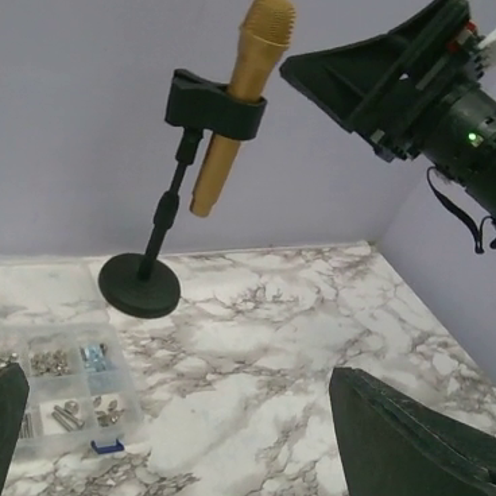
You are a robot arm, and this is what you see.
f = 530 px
Please find the distance between the microphone @ (x=267, y=27) and the gripper's fingertips. I need it in mm. Answer in JSON.
Answer:
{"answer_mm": 422}
